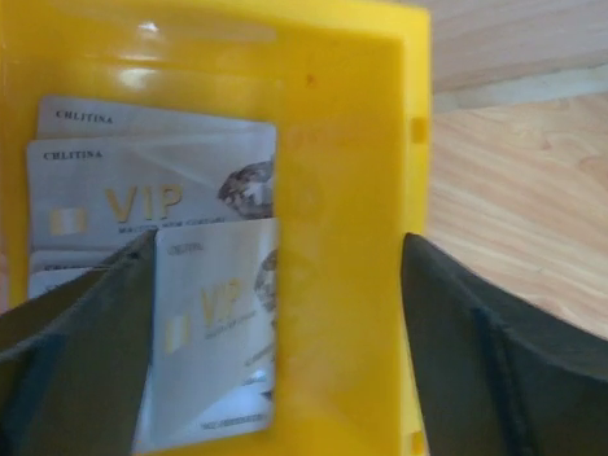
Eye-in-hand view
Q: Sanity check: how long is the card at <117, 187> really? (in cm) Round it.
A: 8 centimeters
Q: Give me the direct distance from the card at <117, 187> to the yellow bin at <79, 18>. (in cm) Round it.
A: 6 centimeters
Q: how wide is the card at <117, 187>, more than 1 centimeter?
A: yes
